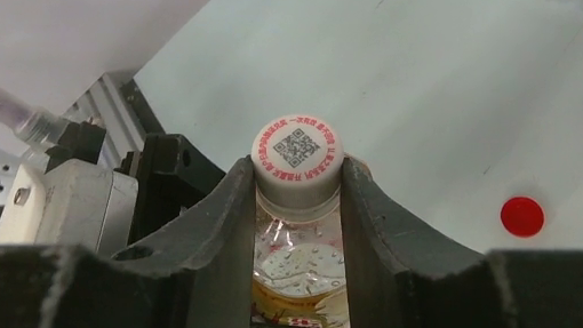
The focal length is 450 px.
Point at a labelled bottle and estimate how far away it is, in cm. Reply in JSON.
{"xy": [300, 280], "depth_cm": 17.4}
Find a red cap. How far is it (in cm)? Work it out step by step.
Location: (522, 215)
Endpoints: (522, 197), (522, 237)
Size in pixels = 237 - 197 = 40 px
True size ≈ 3.2 cm
Distance from the camera = focal length × true size / size in pixels = 450 × 3.2 / 40 = 36.0 cm
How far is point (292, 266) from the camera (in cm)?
16.9
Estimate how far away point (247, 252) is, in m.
0.111
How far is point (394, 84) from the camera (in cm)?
47.8
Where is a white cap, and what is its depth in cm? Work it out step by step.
Location: (296, 154)
Endpoints: (289, 116), (310, 219)
Size in pixels = √((310 - 289)² + (219 - 116)²) = 105 px
True size ≈ 3.4 cm
Distance from the camera = focal length × true size / size in pixels = 450 × 3.4 / 105 = 14.6 cm
